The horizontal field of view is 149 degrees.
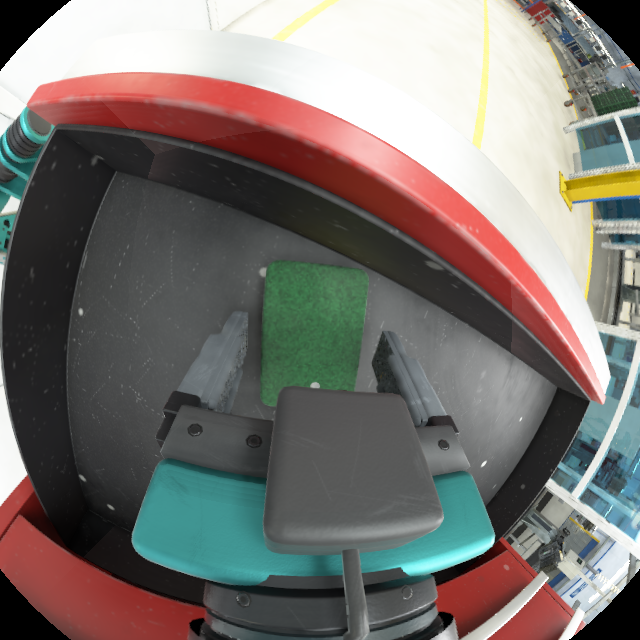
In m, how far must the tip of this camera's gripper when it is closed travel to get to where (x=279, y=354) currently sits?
0.024

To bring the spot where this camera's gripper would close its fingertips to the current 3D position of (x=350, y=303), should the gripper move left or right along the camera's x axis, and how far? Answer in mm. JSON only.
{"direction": "right", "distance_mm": 23}

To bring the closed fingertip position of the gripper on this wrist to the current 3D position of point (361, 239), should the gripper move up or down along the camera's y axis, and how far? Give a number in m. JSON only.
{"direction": "up", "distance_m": 0.056}

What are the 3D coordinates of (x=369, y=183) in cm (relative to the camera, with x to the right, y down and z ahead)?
(1.6, -4.5, 7.1)

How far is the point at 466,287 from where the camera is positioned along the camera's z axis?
0.377 ft

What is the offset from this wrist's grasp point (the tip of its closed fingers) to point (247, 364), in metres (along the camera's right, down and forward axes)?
(-0.051, 0.021, 0.020)

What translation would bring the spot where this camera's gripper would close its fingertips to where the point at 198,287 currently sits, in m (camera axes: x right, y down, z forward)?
(-0.084, -0.036, 0.003)

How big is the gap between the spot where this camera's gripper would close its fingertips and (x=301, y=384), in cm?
3.0

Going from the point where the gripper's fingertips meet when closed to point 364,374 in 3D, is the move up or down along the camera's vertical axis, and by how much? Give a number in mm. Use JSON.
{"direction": "down", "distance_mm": 33}

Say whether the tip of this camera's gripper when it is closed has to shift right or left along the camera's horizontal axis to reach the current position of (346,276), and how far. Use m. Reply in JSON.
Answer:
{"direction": "right", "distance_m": 0.020}

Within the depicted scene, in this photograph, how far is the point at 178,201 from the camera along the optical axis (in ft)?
0.479

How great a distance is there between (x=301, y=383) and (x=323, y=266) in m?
0.075

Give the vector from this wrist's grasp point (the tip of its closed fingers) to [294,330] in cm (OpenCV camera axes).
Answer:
(-1.1, -0.7, -1.0)

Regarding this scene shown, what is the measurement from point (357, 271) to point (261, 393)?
99 millimetres

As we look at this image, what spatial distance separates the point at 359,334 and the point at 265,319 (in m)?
0.060

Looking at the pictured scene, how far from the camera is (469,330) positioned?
0.216 metres

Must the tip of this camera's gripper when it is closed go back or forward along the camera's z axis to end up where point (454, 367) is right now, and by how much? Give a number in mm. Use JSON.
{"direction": "forward", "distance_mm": 61}

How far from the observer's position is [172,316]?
0.524 ft

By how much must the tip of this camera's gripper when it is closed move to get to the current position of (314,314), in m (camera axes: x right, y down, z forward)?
(0.001, -0.016, -0.009)

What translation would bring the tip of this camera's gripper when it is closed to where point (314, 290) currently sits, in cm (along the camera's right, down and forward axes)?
(0.1, -3.1, -1.2)
